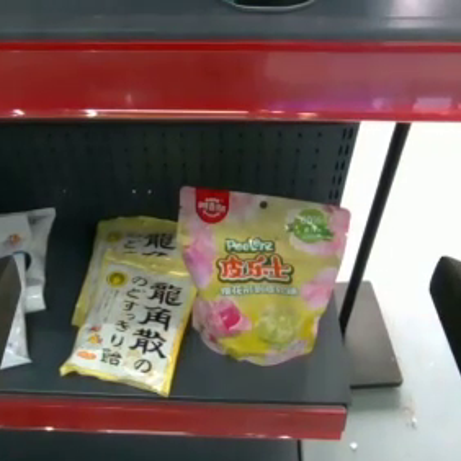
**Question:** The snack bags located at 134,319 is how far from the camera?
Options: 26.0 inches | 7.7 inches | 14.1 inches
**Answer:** 26.0 inches

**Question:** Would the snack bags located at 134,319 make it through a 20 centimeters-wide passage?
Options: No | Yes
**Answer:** Yes

